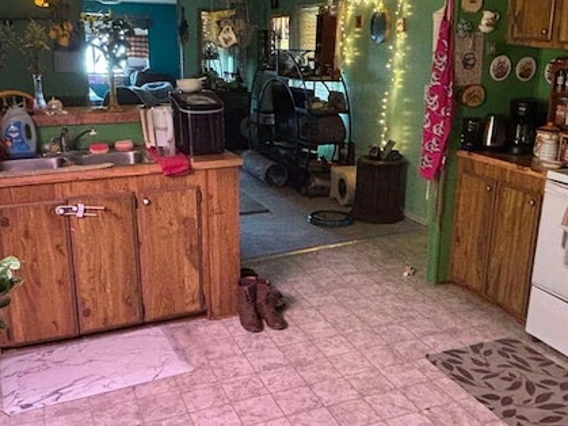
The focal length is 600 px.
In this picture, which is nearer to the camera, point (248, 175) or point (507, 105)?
point (507, 105)

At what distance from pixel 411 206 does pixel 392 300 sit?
5.97 ft

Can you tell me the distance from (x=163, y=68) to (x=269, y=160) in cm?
566

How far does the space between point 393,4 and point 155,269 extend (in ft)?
11.1

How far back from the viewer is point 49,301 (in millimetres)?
3101

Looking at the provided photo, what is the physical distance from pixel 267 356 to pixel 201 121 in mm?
1297

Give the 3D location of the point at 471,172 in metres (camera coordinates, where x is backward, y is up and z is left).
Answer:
(-3.64, 0.25, -1.14)

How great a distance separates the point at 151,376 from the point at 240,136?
5.60 meters

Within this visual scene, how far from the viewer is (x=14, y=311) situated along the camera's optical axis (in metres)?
3.06

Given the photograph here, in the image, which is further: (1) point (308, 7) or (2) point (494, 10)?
(1) point (308, 7)

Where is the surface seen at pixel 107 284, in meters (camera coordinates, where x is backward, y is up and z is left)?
(-3.20, -0.37, 0.91)

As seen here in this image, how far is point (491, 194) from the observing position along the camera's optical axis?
3.48 meters

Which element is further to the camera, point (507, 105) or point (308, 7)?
point (308, 7)

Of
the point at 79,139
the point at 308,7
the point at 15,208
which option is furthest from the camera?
the point at 308,7

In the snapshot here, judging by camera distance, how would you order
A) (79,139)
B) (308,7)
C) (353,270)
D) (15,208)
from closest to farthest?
(15,208), (79,139), (353,270), (308,7)

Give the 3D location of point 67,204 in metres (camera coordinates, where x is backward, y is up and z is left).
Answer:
(-3.01, 0.04, 1.06)

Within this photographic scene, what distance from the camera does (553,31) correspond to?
331cm

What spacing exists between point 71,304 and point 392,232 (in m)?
2.75

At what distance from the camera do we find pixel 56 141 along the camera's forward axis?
3.38m

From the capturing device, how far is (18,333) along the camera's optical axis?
10.1 ft

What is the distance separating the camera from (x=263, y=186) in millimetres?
6549

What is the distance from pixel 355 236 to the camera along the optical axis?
16.1ft

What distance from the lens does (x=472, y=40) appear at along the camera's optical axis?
3.52m
